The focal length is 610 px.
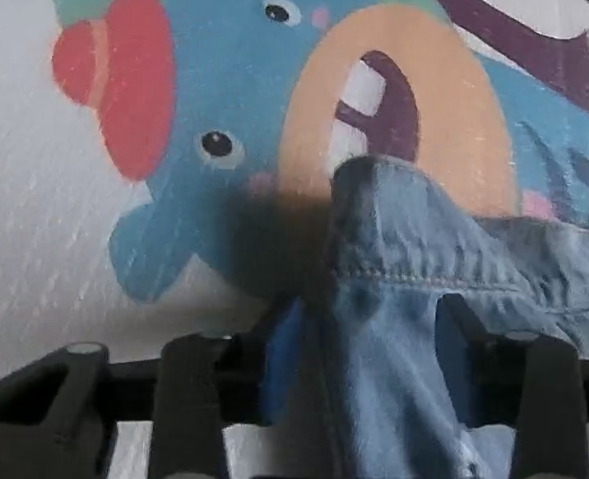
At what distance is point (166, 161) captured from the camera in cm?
18.7

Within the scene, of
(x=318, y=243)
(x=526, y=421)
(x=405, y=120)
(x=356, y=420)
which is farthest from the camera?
(x=405, y=120)

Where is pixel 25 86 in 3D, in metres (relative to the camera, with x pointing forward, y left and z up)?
(0.176, 0.086, 0.045)

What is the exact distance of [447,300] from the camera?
0.133 m

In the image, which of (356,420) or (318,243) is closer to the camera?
(356,420)

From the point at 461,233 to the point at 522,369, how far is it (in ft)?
0.272

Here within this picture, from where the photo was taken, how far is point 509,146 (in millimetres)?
257

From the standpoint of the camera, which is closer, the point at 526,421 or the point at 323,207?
the point at 526,421

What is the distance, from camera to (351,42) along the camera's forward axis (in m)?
0.243

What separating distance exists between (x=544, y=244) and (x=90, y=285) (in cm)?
14.8

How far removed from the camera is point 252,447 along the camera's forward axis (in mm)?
157

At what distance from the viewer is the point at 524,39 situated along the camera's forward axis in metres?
0.303

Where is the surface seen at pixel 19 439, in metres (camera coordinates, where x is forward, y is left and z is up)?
(0.070, 0.036, -0.026)

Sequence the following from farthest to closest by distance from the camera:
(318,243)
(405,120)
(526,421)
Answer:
1. (405,120)
2. (318,243)
3. (526,421)

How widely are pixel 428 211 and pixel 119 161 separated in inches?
3.67

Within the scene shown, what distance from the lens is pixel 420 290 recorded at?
16.4cm

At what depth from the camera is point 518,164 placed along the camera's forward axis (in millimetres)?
254

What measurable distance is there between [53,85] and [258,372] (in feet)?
0.420

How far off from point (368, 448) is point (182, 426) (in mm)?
83

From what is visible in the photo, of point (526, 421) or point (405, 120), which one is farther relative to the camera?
point (405, 120)

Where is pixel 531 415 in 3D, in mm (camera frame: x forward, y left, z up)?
(76, -31, -24)

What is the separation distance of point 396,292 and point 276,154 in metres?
0.069

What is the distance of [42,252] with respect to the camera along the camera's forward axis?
0.160 meters
